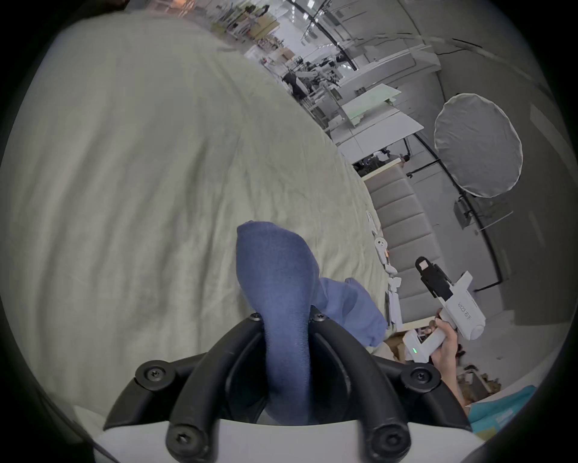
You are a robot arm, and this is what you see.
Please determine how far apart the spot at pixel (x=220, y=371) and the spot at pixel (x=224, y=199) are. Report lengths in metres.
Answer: Straight line: 0.179 m.
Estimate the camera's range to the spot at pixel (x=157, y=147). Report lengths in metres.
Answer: It's 0.134 m away.
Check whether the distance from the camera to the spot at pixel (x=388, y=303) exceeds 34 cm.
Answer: Yes
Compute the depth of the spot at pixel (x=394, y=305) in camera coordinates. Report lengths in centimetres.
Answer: 77.7 cm or so.
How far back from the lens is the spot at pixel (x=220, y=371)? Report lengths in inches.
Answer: The depth is 1.9 in.
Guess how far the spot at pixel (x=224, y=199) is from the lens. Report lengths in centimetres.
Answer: Looks like 19.2 cm.
